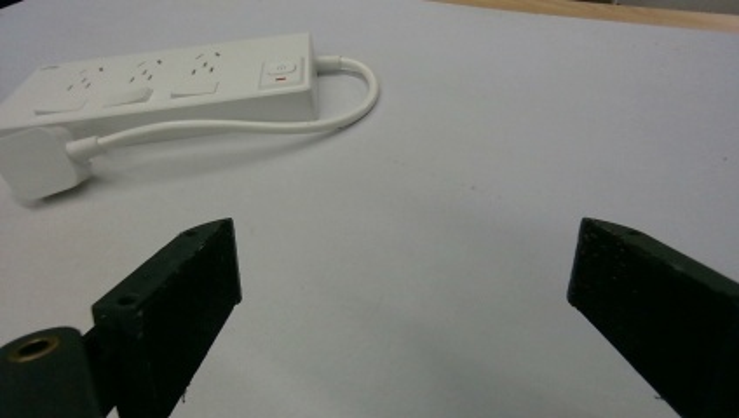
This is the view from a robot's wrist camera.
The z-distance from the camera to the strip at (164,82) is 10 inches.
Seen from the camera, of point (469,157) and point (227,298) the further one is point (469,157).
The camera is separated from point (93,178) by 9 inches.
